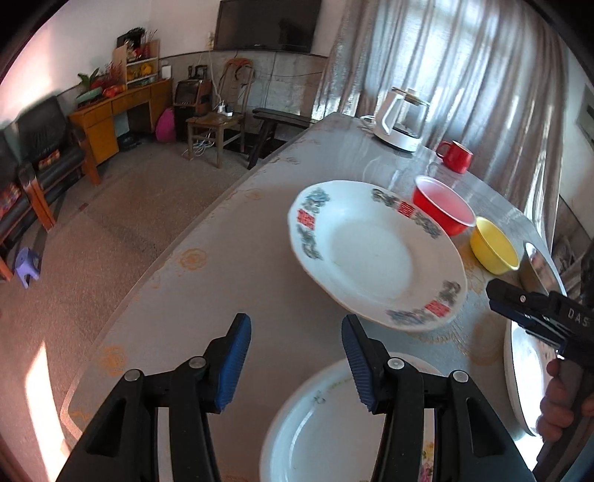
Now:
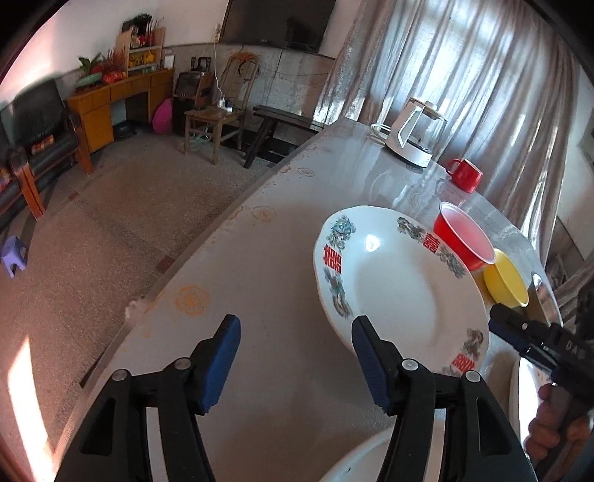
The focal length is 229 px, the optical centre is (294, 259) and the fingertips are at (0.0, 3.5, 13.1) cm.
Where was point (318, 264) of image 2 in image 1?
[292, 222]
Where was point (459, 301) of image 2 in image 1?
[435, 258]
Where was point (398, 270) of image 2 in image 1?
[373, 232]
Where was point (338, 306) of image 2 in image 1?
[307, 251]
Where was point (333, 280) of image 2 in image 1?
[305, 234]
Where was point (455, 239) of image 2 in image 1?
[432, 206]
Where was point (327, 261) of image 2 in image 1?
[300, 220]
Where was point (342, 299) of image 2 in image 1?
[312, 247]
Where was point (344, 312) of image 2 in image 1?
[313, 256]
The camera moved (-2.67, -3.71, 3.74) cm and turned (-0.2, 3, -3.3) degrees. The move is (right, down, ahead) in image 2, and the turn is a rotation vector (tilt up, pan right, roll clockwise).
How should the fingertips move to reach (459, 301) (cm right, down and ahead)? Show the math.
In image 1: (435, 258)
Lens distortion: too large to triangulate
Depth ≈ 19.2 cm
Right of the camera ≈ 17.3 cm
Down from the camera ≈ 4.5 cm
Offset = (right, down, depth) - fingertips = (17.3, 4.5, 19.2) - (0.0, 3.5, 13.1) = (17.3, 1.0, 6.1) cm
Between the fingers? no
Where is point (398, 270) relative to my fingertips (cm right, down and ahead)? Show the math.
In image 1: (373, 232)
Lens distortion: too large to triangulate
Depth ≈ 21.6 cm
Right of the camera ≈ 10.5 cm
Down from the camera ≈ 1.1 cm
Offset = (right, down, depth) - fingertips = (10.5, 1.1, 21.6) - (0.0, 3.5, 13.1) = (10.5, -2.4, 8.5) cm
Between the fingers? no
